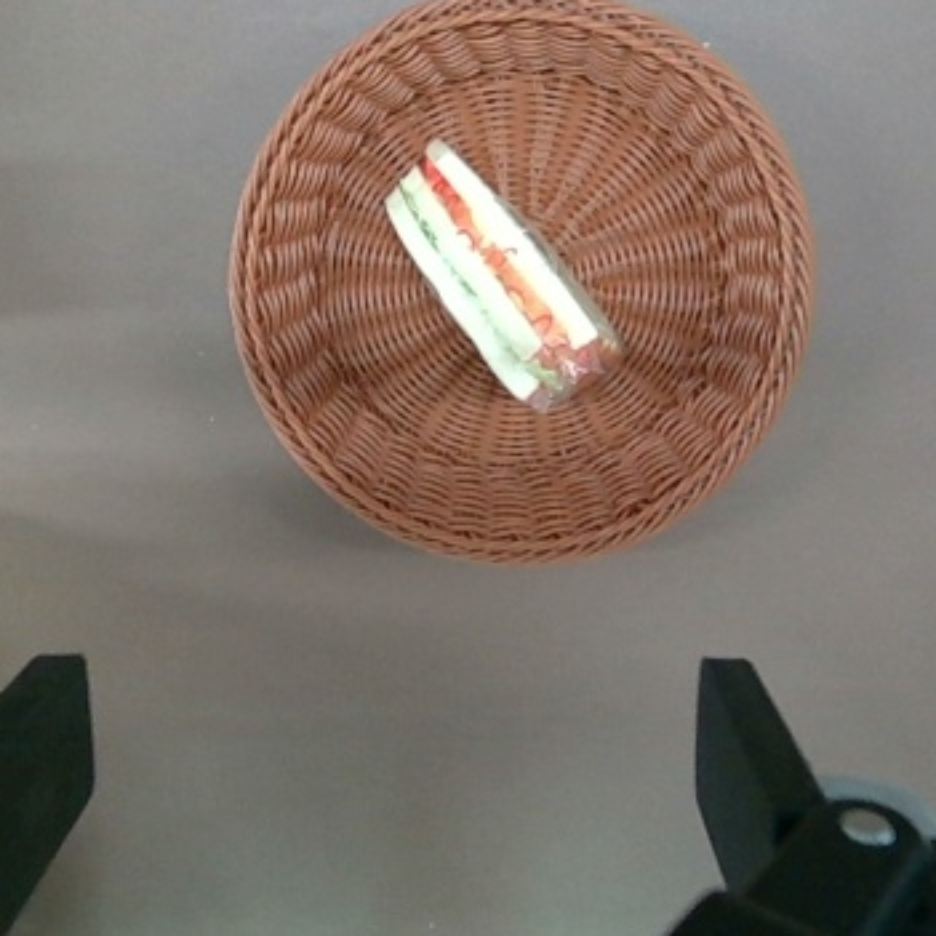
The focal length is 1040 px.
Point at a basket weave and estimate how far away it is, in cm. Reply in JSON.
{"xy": [593, 113], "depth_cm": 54.3}
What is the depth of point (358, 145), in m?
0.547
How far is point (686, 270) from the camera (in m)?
0.556
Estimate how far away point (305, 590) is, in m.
0.616
